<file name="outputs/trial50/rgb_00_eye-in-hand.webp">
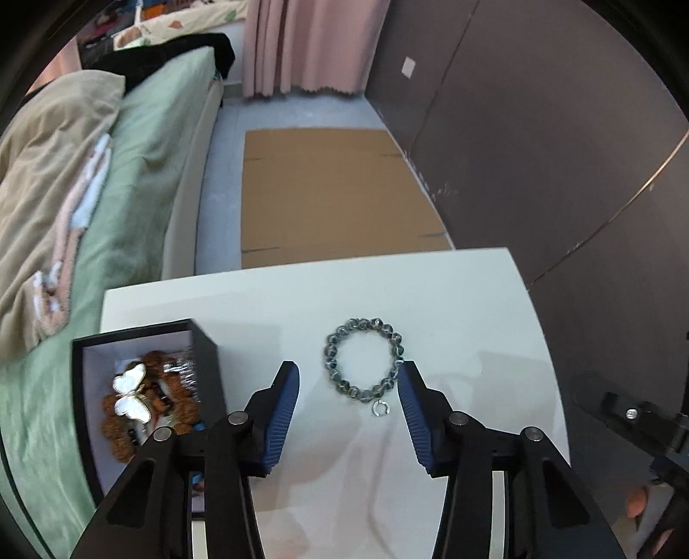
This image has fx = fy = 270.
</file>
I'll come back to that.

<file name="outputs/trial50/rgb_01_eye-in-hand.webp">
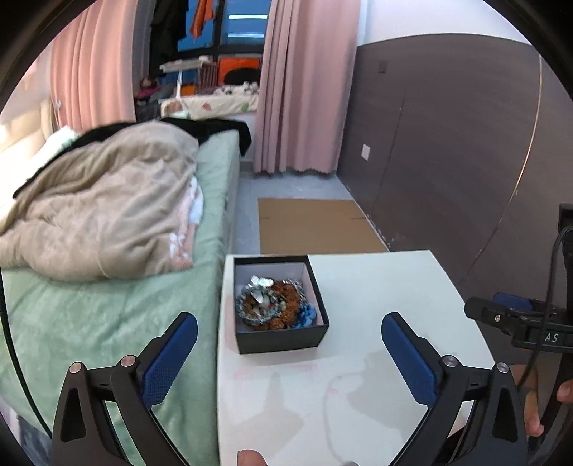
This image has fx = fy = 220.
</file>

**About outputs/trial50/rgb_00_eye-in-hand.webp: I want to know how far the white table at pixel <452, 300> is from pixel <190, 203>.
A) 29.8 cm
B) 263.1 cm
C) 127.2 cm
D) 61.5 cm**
D)

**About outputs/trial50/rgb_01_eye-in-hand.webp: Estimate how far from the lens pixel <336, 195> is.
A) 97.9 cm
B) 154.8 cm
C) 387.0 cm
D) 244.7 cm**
B)

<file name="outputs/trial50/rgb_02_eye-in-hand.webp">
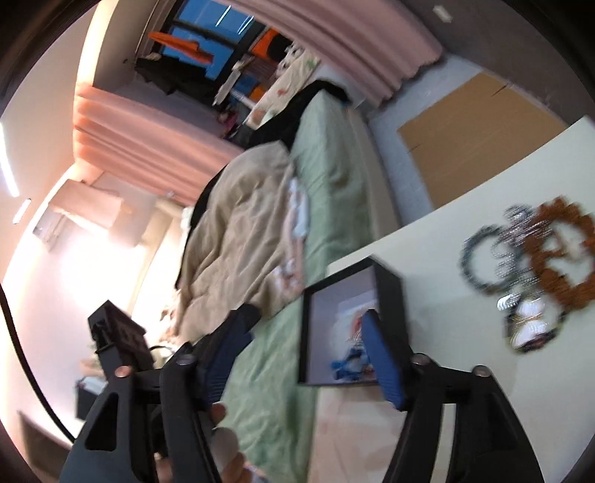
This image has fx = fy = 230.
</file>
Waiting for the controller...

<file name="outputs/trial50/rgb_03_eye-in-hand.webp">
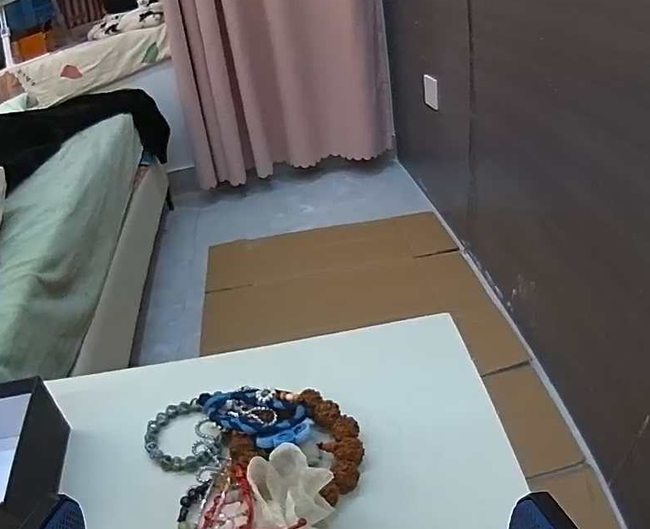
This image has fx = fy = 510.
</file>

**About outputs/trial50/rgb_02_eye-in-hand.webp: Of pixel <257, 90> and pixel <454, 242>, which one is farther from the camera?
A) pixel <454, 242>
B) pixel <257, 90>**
B)

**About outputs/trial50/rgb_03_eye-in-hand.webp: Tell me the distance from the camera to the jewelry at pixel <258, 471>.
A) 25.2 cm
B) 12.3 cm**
A)

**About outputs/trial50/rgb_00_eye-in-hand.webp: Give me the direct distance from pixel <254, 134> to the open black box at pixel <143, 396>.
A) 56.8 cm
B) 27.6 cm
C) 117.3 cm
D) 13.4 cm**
C)

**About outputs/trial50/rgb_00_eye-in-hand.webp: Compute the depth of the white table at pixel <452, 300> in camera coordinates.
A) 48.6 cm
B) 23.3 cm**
B)

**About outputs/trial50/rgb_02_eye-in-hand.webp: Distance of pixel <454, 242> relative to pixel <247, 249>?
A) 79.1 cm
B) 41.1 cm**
B)

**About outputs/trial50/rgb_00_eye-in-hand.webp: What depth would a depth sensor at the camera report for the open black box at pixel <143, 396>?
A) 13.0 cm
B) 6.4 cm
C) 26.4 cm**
A)

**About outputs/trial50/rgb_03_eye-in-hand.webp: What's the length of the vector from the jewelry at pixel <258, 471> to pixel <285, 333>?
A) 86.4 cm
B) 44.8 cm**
A)

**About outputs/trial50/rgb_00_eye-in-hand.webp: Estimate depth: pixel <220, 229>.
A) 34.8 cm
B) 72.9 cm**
B)

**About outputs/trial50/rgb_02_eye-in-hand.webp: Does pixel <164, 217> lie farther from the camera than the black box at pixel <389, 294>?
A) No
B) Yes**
B)

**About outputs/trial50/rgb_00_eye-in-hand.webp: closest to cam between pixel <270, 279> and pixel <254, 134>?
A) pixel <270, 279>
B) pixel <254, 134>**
A)

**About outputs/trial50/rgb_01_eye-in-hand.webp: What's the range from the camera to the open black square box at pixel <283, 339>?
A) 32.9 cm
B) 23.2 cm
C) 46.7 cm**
B)

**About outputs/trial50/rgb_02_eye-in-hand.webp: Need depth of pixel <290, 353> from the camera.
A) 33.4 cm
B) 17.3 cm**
A)

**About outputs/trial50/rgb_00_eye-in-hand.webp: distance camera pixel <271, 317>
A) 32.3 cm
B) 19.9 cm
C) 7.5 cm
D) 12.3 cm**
B)

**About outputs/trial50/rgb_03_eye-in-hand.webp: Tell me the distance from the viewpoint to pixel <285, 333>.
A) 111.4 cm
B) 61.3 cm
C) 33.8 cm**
A)

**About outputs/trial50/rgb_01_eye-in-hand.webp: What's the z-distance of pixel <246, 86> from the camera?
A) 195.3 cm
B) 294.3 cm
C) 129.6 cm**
C)

